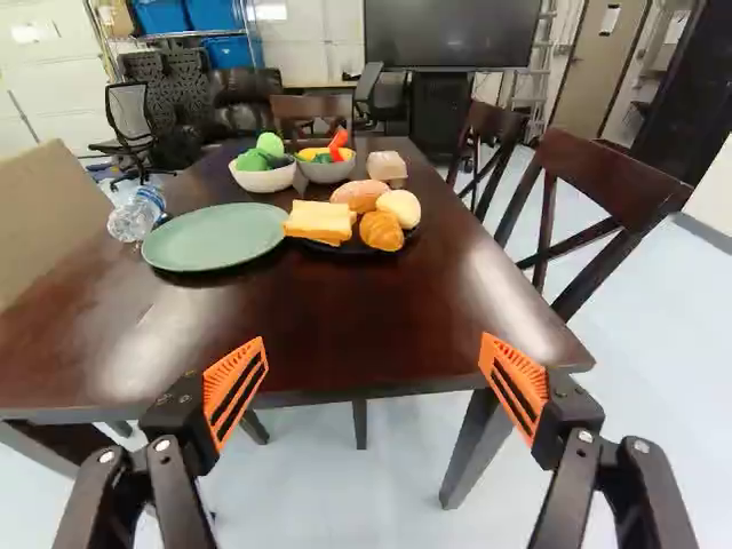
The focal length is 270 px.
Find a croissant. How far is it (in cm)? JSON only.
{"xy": [380, 229], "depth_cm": 45.1}
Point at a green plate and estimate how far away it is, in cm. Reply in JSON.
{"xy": [217, 237], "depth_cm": 51.5}
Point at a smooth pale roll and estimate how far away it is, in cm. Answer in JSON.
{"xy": [400, 203], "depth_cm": 52.4}
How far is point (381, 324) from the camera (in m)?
0.350
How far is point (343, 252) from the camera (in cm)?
46.2
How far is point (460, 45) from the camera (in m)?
2.478
